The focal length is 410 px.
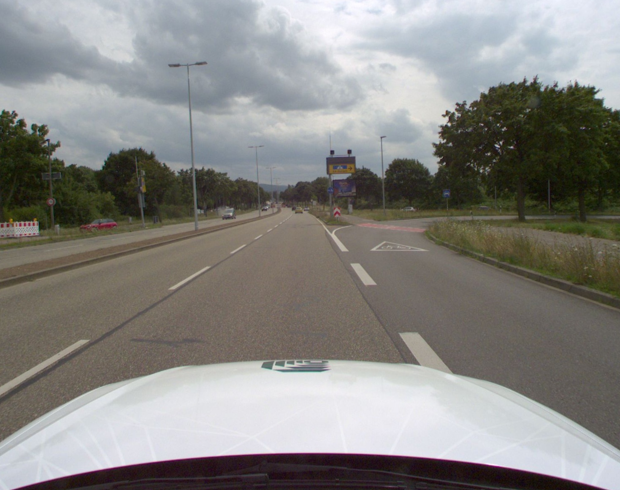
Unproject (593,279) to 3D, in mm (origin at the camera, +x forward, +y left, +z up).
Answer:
(7432, -4873, -556)

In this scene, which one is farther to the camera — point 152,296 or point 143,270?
point 143,270

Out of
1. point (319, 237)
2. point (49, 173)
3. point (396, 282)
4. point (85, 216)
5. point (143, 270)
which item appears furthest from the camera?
point (85, 216)

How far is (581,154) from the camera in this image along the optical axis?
3695 cm

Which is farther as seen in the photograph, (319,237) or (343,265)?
(319,237)

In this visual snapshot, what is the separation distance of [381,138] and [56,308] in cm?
4054

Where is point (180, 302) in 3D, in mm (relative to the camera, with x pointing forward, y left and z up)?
(6616, 2102, -909)

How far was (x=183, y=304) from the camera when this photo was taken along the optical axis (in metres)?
6.49

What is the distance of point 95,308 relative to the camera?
621cm

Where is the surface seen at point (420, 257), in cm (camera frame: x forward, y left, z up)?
(1218, -318, -32)

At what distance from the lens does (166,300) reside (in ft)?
22.3

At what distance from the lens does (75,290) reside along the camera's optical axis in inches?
300

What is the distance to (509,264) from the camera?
987cm

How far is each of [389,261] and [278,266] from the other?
3.05 m

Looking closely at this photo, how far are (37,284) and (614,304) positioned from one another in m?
10.4

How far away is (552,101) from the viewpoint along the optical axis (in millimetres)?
33371

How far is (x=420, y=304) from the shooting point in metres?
6.45

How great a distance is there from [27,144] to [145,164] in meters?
18.8

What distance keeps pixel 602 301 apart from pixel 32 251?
2010cm

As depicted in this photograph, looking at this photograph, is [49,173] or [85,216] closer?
[49,173]

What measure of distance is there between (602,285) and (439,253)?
20.1ft

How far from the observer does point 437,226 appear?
20624mm

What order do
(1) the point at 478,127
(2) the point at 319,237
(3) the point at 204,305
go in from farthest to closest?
(1) the point at 478,127 → (2) the point at 319,237 → (3) the point at 204,305
